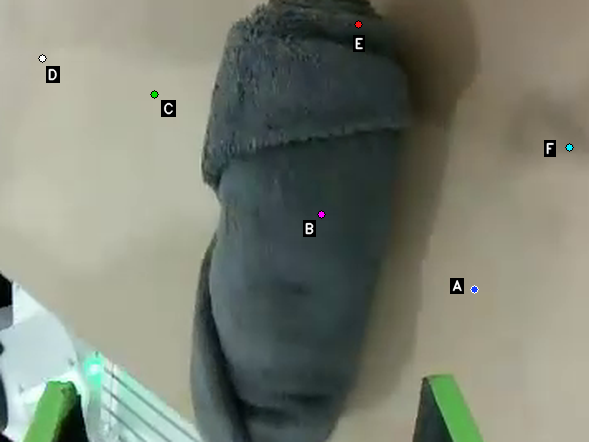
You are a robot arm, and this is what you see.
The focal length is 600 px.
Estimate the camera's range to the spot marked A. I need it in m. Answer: It's roughly 0.246 m from the lens.
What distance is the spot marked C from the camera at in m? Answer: Close to 0.360 m.
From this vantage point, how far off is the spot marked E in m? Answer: Maybe 0.209 m.
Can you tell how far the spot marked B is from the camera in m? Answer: Around 0.212 m.
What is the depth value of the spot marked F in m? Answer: 0.213 m from the camera.
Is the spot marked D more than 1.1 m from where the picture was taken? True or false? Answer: False
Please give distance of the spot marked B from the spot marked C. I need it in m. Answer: Around 0.192 m, point to point.
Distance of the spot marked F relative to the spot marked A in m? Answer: I get 0.072 m.
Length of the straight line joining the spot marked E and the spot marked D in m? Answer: Somewhere around 0.333 m.
